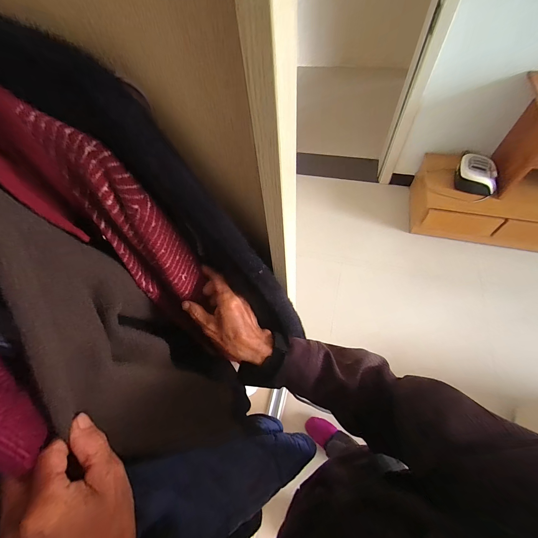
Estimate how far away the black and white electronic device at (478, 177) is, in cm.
131.1
